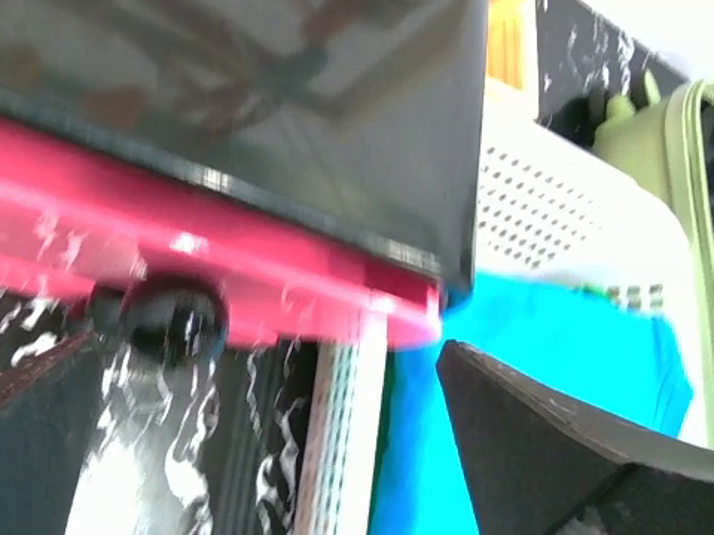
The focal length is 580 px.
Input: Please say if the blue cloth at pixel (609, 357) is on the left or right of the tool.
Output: Right.
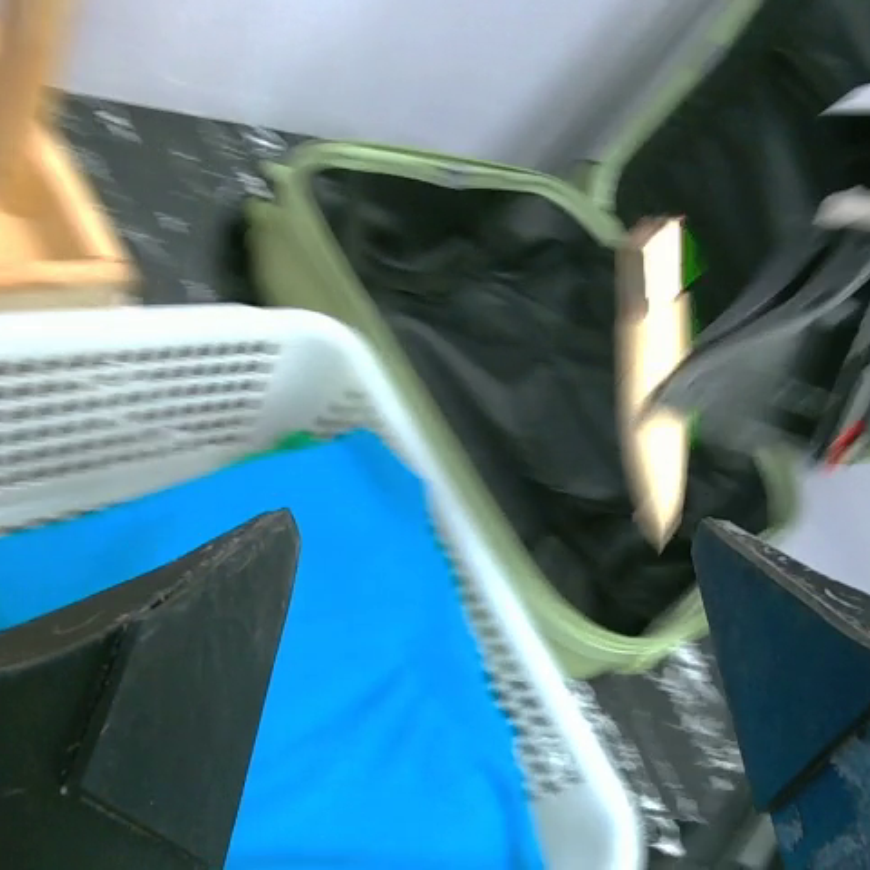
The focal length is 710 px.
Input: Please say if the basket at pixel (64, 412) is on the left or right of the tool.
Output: Left.
